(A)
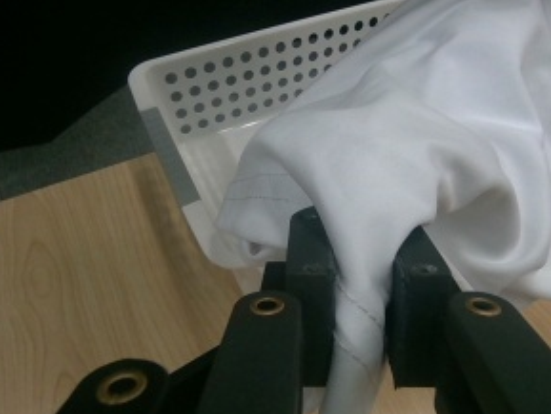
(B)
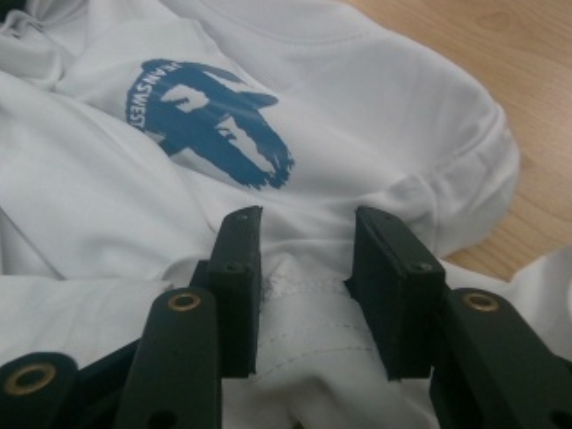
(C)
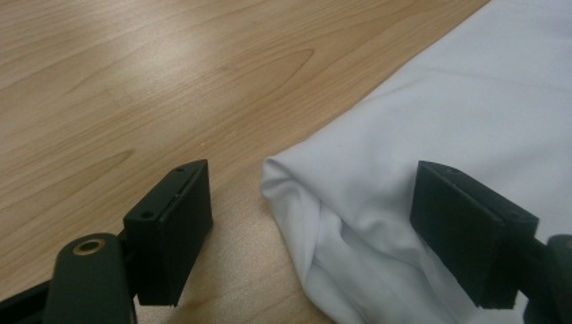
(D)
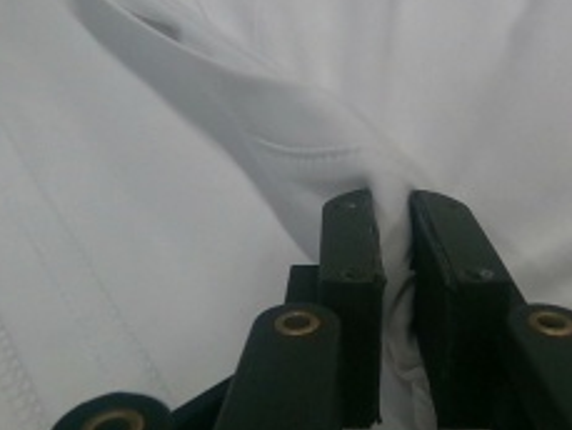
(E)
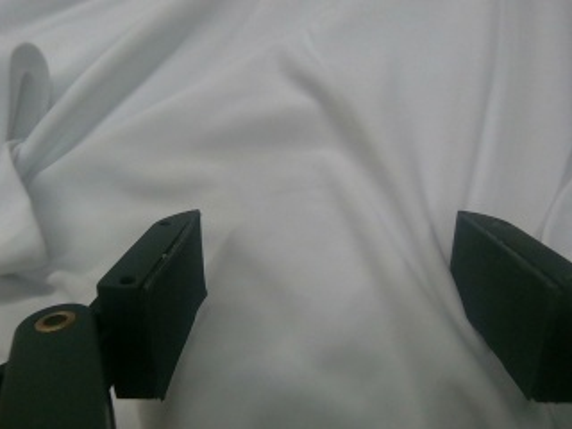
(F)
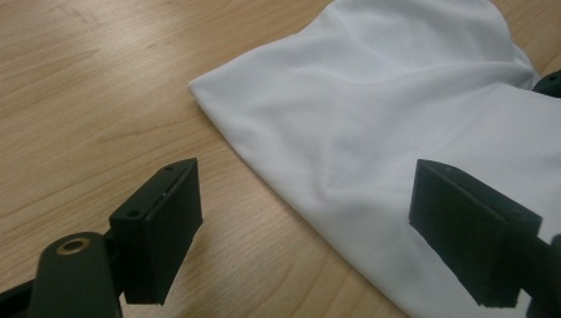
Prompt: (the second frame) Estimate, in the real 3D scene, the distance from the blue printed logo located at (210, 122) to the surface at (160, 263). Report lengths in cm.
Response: about 4 cm

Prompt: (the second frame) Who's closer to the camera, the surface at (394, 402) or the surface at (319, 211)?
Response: the surface at (394, 402)

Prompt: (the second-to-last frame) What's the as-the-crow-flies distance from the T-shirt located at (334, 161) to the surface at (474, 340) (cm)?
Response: about 7 cm

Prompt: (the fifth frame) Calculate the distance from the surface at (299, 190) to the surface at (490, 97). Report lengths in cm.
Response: about 7 cm

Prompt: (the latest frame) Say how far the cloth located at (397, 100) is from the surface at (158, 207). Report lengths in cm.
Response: about 11 cm

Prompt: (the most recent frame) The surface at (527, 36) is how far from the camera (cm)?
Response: about 20 cm

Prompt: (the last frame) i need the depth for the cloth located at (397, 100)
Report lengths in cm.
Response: about 13 cm

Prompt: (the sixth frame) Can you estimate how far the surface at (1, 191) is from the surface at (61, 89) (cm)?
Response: about 6 cm

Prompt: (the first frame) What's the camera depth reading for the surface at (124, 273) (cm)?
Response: about 28 cm

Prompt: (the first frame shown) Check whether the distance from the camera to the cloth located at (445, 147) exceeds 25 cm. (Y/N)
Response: N

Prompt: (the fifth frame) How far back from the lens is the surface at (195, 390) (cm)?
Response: about 9 cm

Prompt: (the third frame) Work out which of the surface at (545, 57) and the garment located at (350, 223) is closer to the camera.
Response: the garment located at (350, 223)

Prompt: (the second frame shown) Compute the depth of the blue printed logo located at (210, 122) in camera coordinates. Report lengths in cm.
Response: about 12 cm

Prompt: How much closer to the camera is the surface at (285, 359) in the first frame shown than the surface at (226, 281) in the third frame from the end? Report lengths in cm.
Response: 4 cm

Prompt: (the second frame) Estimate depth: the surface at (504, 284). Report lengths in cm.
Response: about 9 cm

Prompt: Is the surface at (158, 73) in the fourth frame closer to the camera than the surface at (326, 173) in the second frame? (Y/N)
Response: N

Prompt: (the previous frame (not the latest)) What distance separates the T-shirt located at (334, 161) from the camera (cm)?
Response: about 12 cm

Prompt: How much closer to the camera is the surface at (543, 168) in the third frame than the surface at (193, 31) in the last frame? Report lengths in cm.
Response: 8 cm

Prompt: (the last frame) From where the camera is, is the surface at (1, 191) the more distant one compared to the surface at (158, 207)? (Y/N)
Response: Y

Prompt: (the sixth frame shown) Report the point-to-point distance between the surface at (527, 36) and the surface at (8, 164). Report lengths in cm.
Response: about 32 cm

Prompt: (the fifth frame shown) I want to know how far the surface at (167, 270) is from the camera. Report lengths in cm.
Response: about 7 cm

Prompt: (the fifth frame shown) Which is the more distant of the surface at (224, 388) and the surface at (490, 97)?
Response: the surface at (490, 97)

